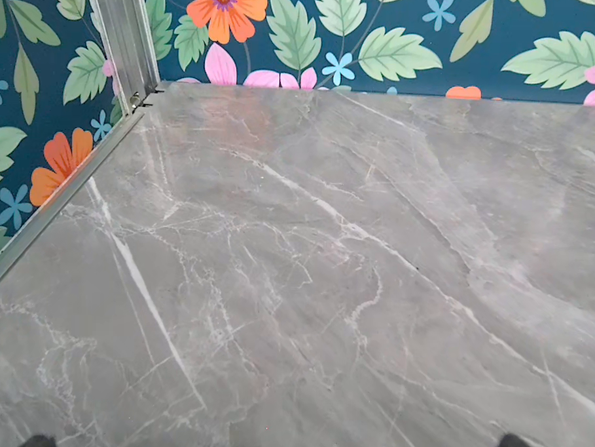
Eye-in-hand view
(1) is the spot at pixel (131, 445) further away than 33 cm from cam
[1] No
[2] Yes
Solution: [1]
